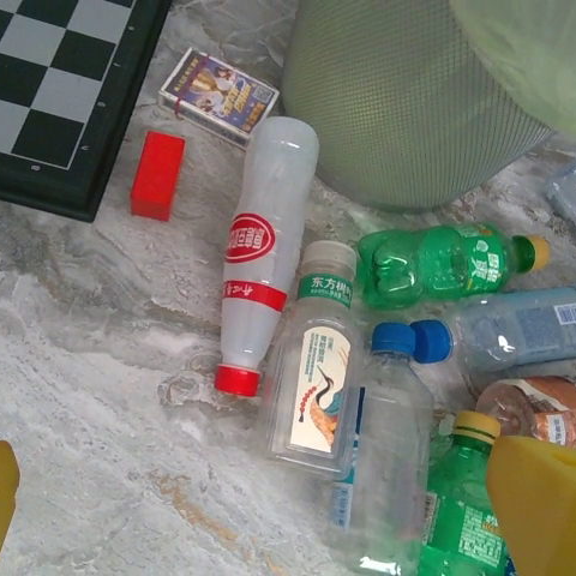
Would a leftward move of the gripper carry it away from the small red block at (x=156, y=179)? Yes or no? no
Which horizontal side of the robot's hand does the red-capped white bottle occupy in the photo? right
